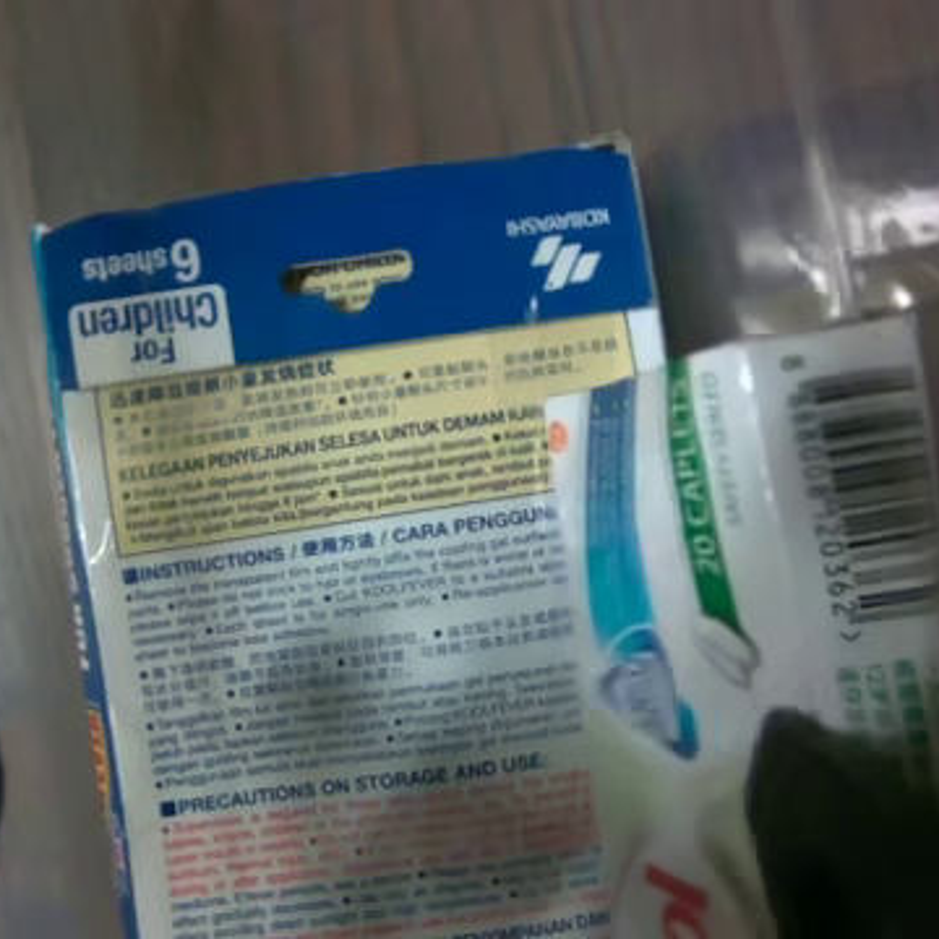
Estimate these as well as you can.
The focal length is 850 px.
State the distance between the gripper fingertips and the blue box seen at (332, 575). I'd put it at 0.045 metres.
